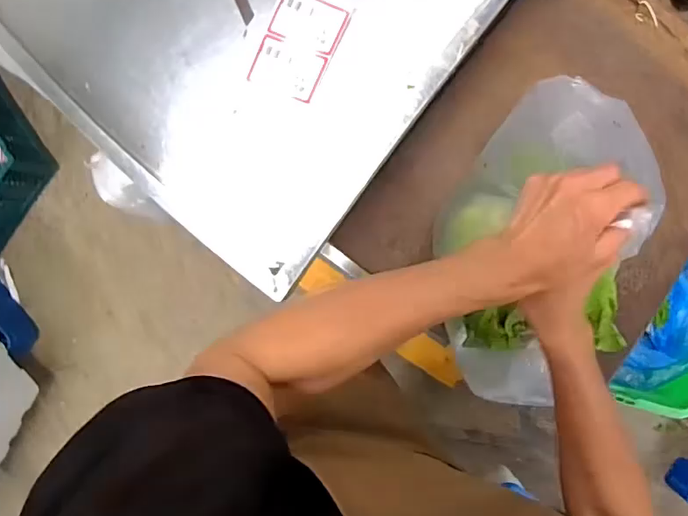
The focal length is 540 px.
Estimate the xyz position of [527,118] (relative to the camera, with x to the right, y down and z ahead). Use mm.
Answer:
(179, -136, 495)

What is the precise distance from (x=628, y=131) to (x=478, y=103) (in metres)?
0.223

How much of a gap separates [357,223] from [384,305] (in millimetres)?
347

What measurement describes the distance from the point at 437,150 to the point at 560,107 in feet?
0.727

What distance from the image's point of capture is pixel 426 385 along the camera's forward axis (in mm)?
1369

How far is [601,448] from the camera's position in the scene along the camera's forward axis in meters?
0.389

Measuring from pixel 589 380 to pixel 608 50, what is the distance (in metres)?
0.524

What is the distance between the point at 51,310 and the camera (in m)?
1.385

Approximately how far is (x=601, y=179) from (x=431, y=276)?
0.144m

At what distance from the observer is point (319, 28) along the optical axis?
491 mm

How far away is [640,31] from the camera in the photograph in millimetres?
669

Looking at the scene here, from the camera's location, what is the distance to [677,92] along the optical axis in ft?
2.205

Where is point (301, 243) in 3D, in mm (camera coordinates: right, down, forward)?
(-40, -13, 506)

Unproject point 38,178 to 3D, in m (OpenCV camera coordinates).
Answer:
(-0.860, -0.176, 1.311)

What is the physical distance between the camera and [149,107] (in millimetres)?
522

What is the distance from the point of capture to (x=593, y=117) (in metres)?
0.475

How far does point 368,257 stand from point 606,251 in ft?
1.274

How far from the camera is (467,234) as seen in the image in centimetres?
51.1
